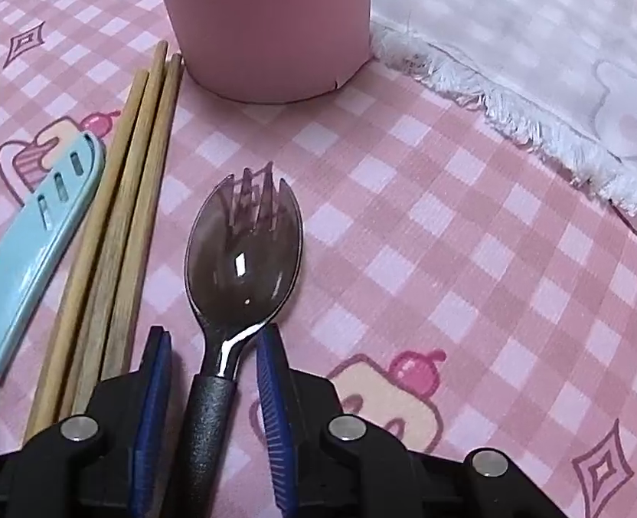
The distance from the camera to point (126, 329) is 130 mm.
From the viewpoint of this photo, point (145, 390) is 93 mm away.
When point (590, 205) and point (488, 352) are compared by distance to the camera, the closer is point (488, 352).
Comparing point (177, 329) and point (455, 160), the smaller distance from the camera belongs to point (177, 329).
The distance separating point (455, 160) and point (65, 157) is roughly 143 mm.
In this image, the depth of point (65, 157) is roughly 155 mm.
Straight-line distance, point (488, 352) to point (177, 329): 92 mm.
